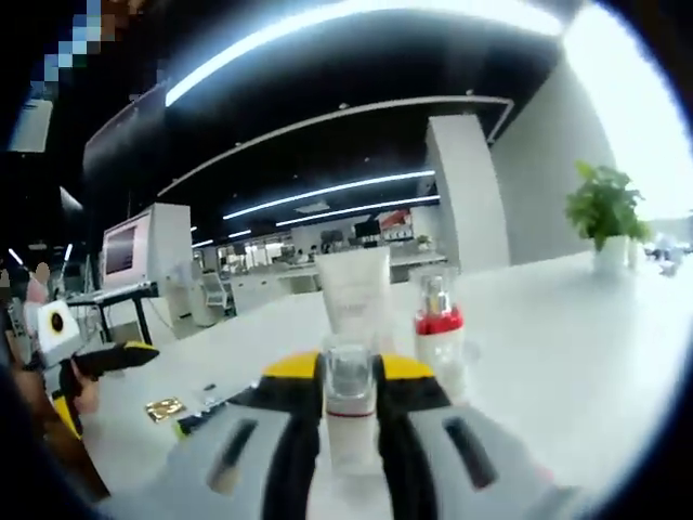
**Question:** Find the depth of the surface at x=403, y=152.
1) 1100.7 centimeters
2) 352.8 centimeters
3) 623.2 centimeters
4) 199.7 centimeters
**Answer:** 2) 352.8 centimeters

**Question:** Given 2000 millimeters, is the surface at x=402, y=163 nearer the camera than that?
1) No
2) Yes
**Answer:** 1) No

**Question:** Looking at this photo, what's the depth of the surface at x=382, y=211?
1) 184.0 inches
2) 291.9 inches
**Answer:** 1) 184.0 inches

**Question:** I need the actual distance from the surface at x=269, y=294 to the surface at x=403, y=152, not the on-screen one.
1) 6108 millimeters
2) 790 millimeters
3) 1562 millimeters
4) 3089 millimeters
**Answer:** 4) 3089 millimeters

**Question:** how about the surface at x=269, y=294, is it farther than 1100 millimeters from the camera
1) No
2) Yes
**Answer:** 2) Yes

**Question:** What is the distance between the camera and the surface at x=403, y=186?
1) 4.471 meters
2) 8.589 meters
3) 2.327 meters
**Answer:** 1) 4.471 meters

